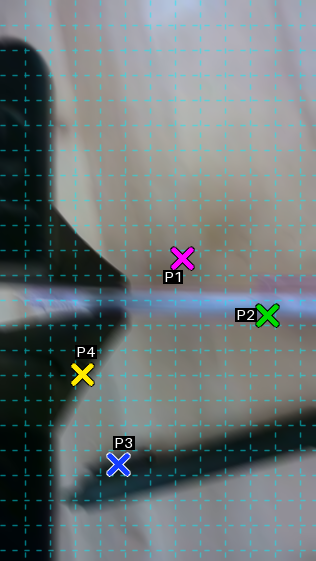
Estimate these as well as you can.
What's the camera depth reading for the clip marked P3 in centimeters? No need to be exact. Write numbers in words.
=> Eleven centimetres
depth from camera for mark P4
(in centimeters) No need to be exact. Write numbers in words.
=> Seven centimetres
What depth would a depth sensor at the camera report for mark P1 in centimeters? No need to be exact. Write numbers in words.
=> Eleven centimetres
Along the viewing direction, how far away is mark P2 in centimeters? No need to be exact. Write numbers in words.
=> Ten centimetres
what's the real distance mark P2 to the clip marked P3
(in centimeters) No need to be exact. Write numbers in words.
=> Eight centimetres
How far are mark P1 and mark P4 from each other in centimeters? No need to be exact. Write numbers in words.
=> Six centimetres
